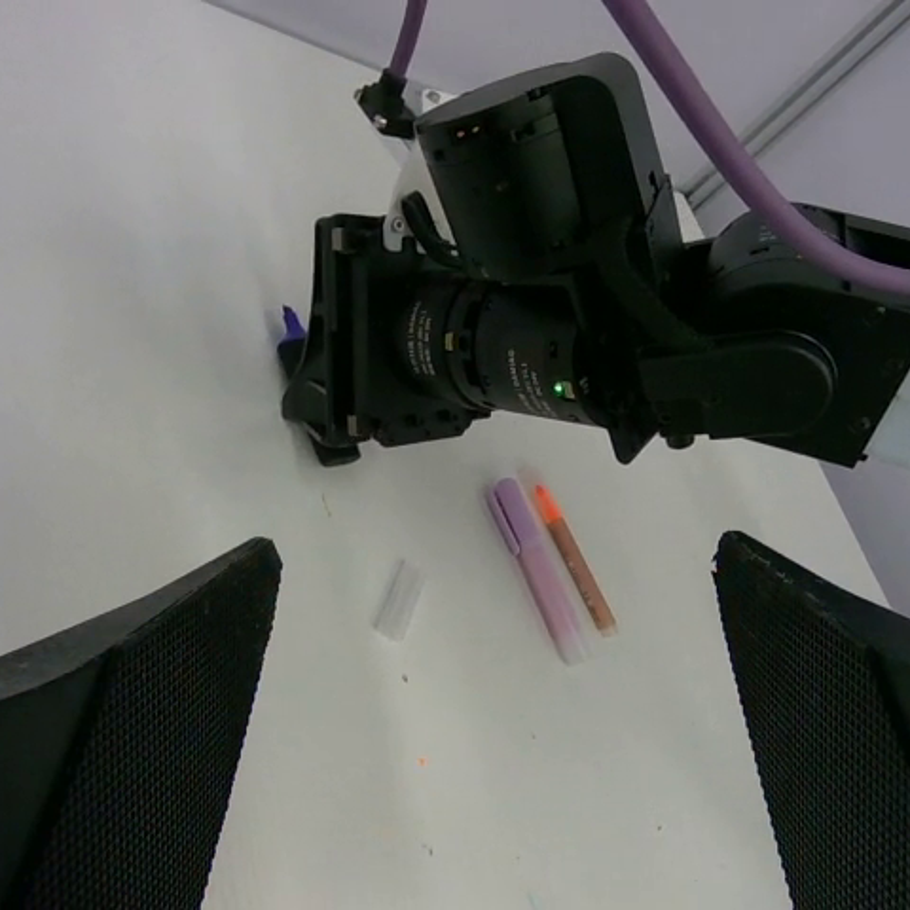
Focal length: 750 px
Would the gripper's fingertips need to travel 50 centimeters or less in a straight line to reach the lilac pen at (509, 503)? True or false?
Answer: true
Is the gripper horizontally offset to the right of the orange pen at (584, 579)? True or false?
Answer: false
Is a 24 centimeters forward movement of the gripper going to undershoot the orange pen at (584, 579) with the fingertips? True or false?
Answer: false
